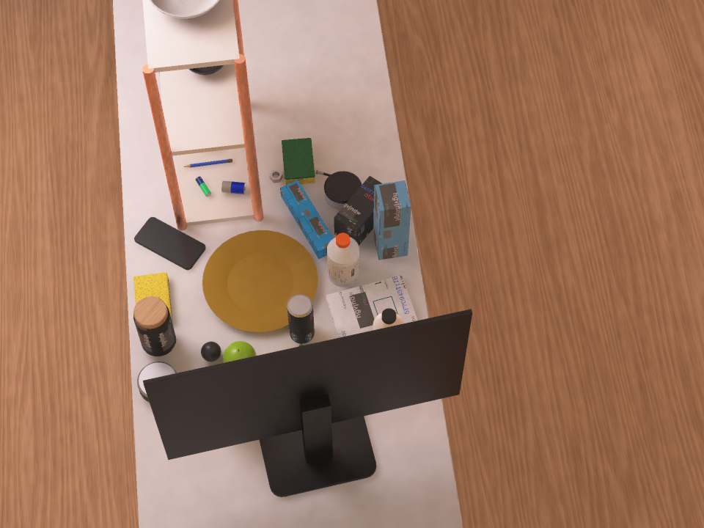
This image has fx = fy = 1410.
### Say the depth of the can located at (340, 188). Give it in centimetres. Leave out the unit.
314

### How far do you reckon the surface at (438, 347) is from the battery located at (203, 186), in centimetres? Leave out the unit.
82

### Give me the depth of the jar located at (154, 326). Give it in centimetres. Leave out the unit.
286

